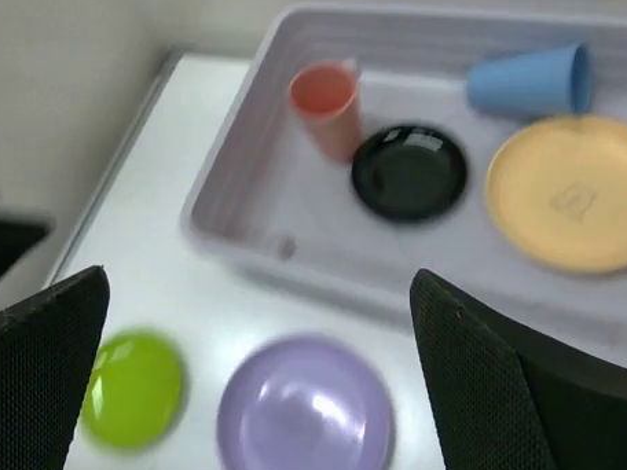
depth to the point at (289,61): 30.8 inches.
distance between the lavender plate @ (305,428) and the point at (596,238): 15.3 inches.
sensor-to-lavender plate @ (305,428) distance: 24.5 inches.
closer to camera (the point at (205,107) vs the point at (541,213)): The point at (541,213).
